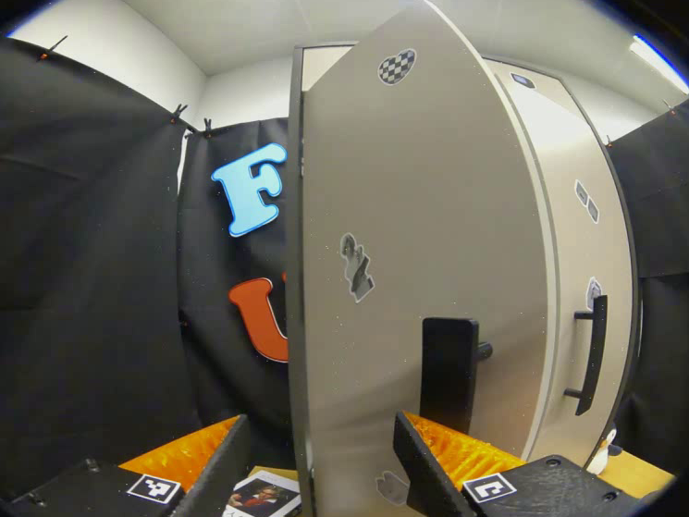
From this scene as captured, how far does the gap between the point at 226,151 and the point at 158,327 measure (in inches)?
28.65

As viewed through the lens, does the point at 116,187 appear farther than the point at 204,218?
No

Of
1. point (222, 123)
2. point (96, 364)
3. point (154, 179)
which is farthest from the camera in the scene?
point (222, 123)

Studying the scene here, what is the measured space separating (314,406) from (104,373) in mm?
634

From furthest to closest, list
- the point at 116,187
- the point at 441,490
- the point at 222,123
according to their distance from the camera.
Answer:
1. the point at 222,123
2. the point at 116,187
3. the point at 441,490

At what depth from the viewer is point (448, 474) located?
72 millimetres

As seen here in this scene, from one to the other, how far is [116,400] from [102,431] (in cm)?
11.9

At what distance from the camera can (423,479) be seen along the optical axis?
3.16 inches

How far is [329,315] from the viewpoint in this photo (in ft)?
0.964

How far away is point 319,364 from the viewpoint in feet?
0.983

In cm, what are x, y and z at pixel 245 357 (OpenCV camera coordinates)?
(-32.7, 36.7, 90.1)

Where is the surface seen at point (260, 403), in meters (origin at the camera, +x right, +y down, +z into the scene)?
(-0.290, 0.565, 0.893)

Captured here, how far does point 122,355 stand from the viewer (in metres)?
0.596

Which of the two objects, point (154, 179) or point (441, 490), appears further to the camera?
point (154, 179)

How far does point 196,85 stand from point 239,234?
1405mm

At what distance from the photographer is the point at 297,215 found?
336 millimetres

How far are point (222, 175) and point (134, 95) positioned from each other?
481 millimetres

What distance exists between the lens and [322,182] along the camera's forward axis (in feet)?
1.043

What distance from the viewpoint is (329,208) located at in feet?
1.002

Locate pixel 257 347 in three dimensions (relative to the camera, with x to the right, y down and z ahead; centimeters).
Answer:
(-28.6, 32.7, 91.3)

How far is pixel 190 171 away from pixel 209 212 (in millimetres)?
204

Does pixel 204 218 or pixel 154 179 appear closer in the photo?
pixel 154 179

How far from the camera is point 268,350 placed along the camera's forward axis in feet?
2.987
